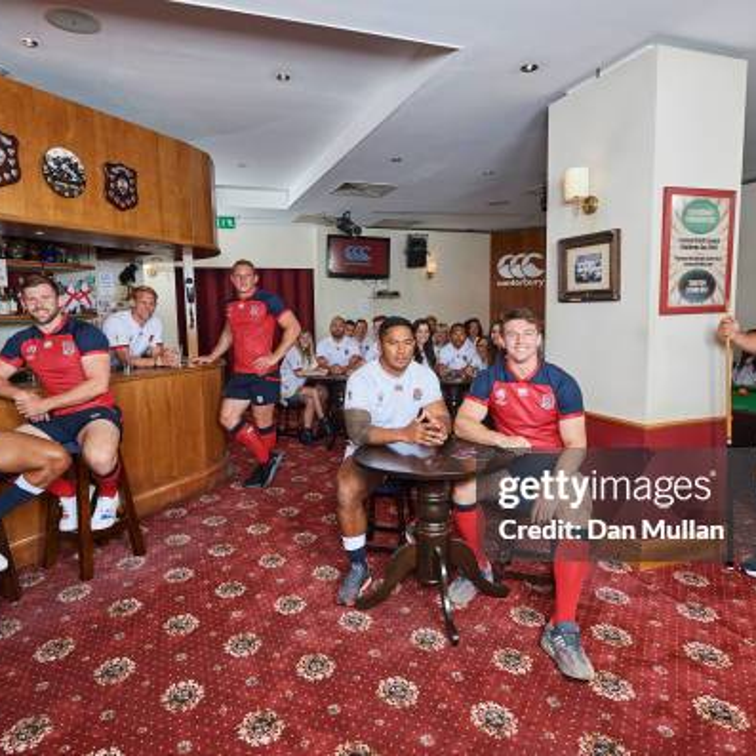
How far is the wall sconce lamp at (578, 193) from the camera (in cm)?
331.4
